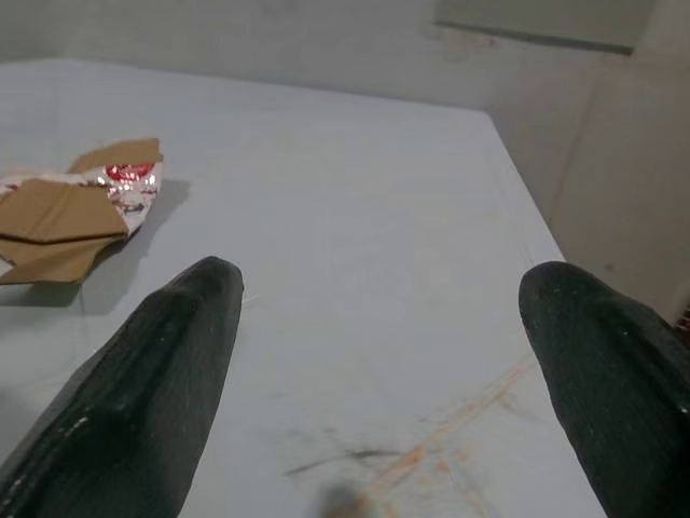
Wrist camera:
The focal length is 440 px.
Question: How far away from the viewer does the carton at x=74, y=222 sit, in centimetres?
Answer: 26.8 cm

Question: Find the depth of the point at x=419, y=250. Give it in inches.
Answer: 11.8 in

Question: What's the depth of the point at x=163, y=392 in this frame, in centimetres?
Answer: 6.2 cm

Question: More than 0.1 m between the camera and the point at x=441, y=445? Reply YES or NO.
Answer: YES

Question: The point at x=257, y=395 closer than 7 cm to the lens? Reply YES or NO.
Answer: NO

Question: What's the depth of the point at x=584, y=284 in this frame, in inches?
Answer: 3.3 in

